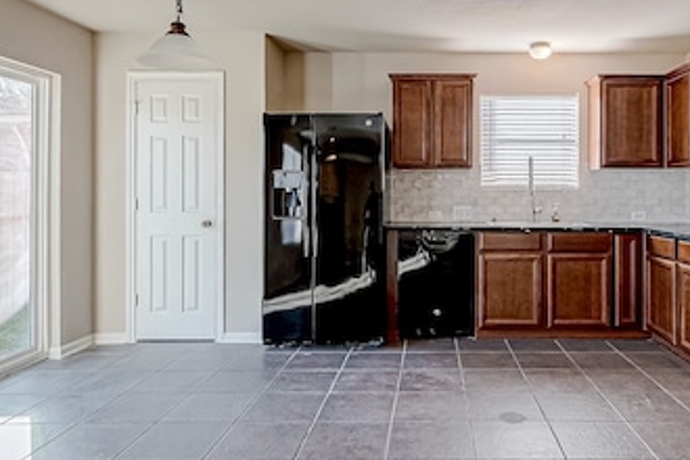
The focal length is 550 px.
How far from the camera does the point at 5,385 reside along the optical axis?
3904 mm

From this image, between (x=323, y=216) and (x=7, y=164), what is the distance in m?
2.13

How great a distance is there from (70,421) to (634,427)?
2.92 metres

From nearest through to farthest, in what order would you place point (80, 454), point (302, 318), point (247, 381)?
1. point (80, 454)
2. point (247, 381)
3. point (302, 318)

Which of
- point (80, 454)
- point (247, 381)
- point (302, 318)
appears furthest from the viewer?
point (302, 318)

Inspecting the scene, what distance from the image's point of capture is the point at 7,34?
385cm

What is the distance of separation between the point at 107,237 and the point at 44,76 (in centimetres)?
129

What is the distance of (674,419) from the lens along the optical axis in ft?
8.98

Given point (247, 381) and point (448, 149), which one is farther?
point (448, 149)

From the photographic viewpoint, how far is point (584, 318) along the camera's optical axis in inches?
165

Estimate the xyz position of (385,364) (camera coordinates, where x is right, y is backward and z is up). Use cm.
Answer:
(32, -391, -92)

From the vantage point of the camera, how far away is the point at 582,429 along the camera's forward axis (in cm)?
270

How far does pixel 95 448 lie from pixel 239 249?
193 cm

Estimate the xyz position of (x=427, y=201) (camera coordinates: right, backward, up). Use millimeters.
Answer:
(784, -4965, 266)

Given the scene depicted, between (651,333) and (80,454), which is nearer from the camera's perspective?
(80,454)

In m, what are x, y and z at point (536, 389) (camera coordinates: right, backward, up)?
(1.17, -3.25, -0.95)

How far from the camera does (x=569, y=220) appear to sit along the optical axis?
15.7 feet

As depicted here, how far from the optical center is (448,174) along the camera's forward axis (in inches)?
193

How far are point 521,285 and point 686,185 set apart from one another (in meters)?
1.87

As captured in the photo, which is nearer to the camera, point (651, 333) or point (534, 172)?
point (651, 333)

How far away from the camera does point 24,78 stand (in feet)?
13.7

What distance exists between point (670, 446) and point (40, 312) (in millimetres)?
4178

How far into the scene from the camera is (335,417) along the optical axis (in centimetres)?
308
